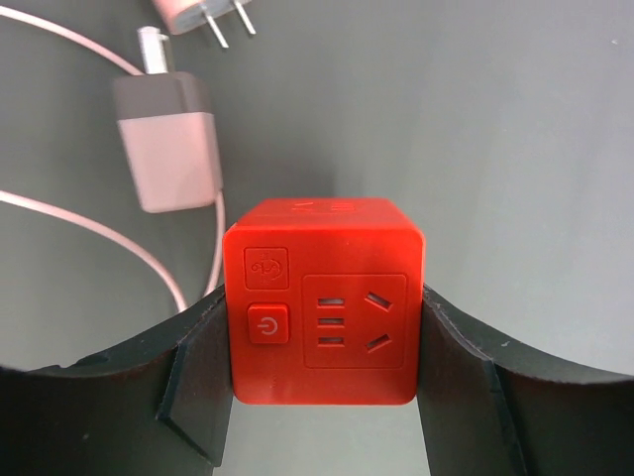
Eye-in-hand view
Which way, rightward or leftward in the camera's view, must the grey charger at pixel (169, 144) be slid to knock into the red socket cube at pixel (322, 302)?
rightward
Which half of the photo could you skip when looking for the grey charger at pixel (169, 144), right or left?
right
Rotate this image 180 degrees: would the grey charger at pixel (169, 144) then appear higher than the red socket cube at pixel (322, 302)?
no
